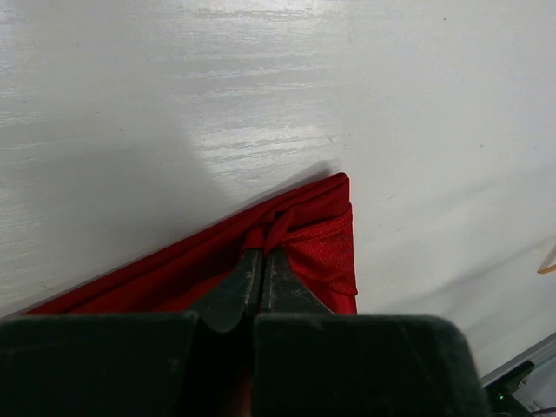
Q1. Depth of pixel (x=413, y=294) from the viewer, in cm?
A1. 25.0

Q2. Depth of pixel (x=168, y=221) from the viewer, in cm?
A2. 12.8

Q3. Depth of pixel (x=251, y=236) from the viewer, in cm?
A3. 14.1

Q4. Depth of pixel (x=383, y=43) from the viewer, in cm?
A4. 13.3

